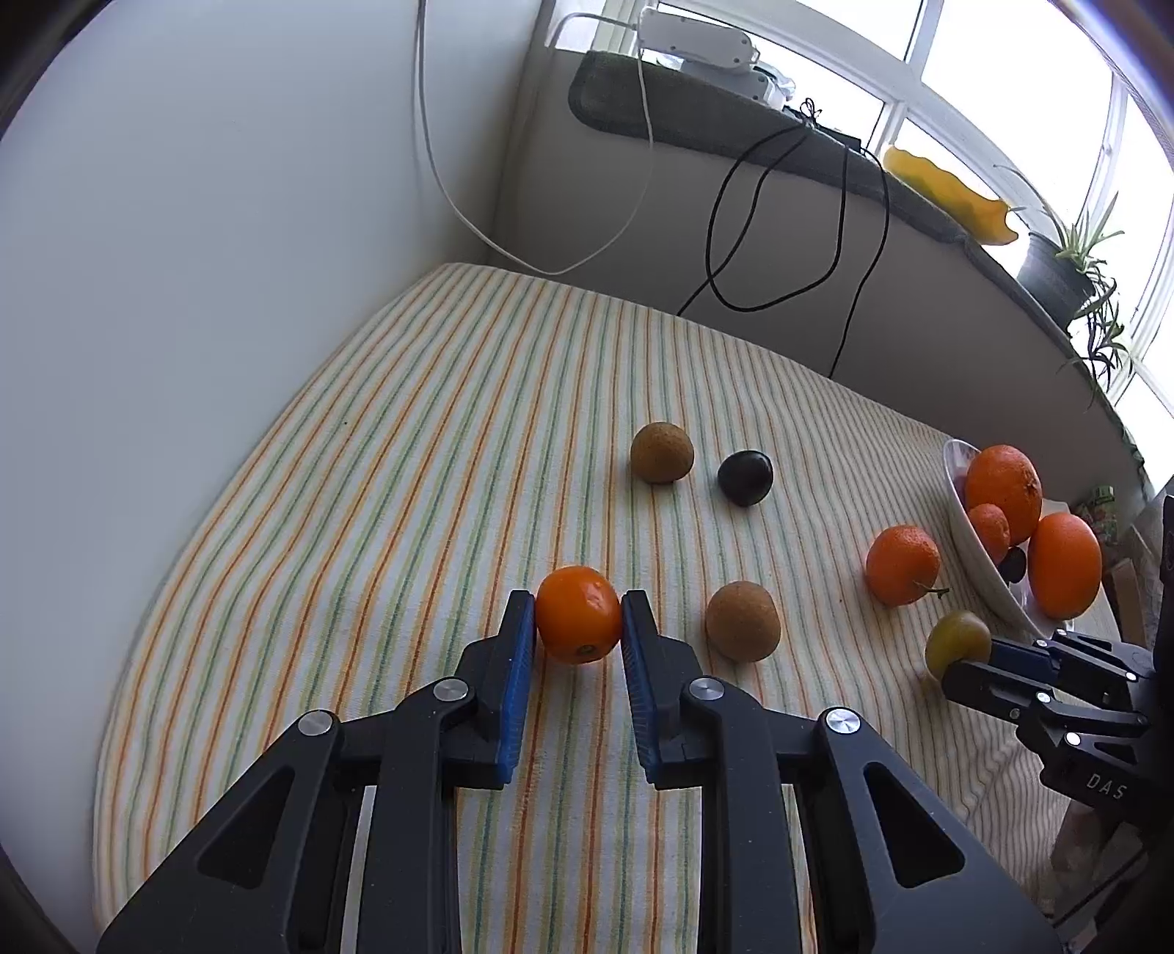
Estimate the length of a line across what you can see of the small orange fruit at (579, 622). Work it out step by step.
Actual span ≈ 2.7 cm
Edges: (571, 565), (585, 663)
Span in pixels = √((585 - 571)² + (663 - 565)²) = 99 px
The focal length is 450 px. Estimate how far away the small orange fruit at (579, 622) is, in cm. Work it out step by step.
Distance from the camera = focal length × actual span / span in pixels = 450 × 2.7 / 99 = 12.3 cm
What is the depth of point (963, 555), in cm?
20.1
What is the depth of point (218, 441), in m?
0.127
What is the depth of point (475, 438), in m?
0.180
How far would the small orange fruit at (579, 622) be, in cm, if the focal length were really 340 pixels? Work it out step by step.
Distance from the camera = focal length × actual span / span in pixels = 340 × 2.7 / 99 = 9.3 cm
